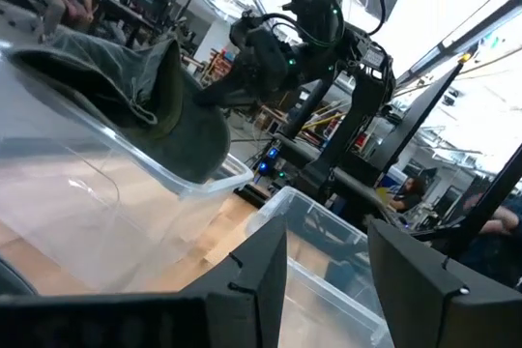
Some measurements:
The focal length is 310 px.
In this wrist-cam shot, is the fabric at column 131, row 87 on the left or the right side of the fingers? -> left
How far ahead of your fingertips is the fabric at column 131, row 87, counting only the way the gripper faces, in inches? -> 11.0
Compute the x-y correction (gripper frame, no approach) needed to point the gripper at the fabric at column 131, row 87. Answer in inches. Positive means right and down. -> (-8.3, -1.2)
